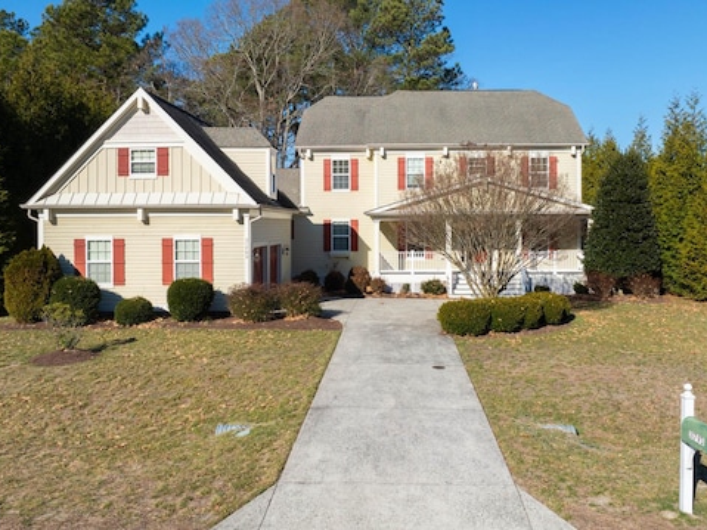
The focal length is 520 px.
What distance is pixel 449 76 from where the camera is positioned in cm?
3845

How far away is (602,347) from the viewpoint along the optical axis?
11.5 metres

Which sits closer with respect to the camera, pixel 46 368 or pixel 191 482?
pixel 191 482

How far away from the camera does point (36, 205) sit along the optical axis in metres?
16.3

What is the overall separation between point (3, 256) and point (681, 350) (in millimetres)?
19923

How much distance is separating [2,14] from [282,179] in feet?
104

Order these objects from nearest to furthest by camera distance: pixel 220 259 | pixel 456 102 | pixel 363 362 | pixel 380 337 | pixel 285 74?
pixel 363 362
pixel 380 337
pixel 220 259
pixel 456 102
pixel 285 74

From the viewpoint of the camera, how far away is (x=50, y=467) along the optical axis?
21.3 ft

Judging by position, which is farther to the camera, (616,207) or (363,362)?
(616,207)

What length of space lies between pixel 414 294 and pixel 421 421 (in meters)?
13.7

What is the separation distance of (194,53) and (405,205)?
26.8m

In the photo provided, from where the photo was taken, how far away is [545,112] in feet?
77.5

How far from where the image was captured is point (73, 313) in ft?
45.7

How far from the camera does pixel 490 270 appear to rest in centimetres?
1417

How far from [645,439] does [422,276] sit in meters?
14.9

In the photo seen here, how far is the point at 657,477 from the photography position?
554cm

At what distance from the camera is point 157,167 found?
16516mm

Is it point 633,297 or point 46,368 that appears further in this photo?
point 633,297

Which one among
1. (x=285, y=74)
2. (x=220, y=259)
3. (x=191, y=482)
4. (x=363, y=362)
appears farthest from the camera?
(x=285, y=74)

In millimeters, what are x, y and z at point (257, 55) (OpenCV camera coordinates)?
(-6449, -14221, 35667)

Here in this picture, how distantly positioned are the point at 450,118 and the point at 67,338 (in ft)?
59.1

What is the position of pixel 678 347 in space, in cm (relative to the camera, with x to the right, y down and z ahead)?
(746, 190, 1150)

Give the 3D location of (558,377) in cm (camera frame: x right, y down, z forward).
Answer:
(379, 207, 937)
